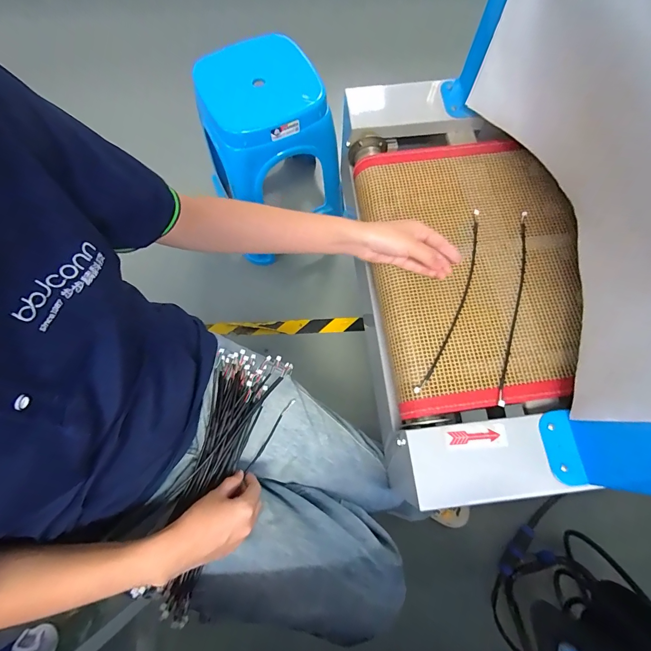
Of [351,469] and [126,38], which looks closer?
[351,469]

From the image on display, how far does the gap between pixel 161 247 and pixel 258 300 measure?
348 millimetres

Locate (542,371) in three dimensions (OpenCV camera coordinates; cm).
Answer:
(27.0, 5.8, 43.8)

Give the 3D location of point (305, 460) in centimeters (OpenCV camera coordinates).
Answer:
(-2.9, 19.2, 50.2)

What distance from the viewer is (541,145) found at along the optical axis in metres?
0.490

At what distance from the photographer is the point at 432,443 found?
0.401 meters

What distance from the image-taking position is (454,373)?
43.7cm

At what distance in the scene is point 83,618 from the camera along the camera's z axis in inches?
31.37

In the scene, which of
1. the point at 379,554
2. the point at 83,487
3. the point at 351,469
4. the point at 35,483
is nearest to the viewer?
the point at 35,483

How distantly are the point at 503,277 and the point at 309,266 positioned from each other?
0.695 metres

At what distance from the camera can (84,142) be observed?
28.3 cm

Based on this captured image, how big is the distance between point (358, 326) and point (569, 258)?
2.066 ft

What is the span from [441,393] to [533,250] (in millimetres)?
250

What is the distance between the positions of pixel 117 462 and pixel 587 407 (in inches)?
19.56

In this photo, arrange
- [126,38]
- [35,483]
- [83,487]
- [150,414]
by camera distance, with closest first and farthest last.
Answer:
[35,483], [83,487], [150,414], [126,38]

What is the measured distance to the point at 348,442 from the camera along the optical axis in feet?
1.785

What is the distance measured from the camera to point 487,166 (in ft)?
1.716

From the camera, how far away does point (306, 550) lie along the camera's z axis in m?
0.424

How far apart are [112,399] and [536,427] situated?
1.496 ft

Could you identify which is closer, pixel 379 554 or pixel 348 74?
pixel 379 554

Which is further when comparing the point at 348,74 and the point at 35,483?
the point at 348,74

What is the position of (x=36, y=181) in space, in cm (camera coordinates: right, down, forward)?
(-19.6, -9.8, 23.8)

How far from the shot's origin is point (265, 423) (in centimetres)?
49.0
